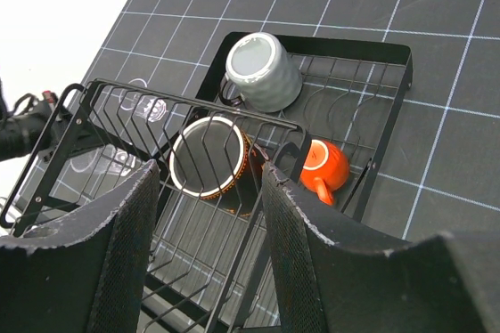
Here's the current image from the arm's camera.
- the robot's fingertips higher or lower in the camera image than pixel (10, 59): lower
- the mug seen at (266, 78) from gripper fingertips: 0.32 m
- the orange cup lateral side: right
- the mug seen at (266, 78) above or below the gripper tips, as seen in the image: above
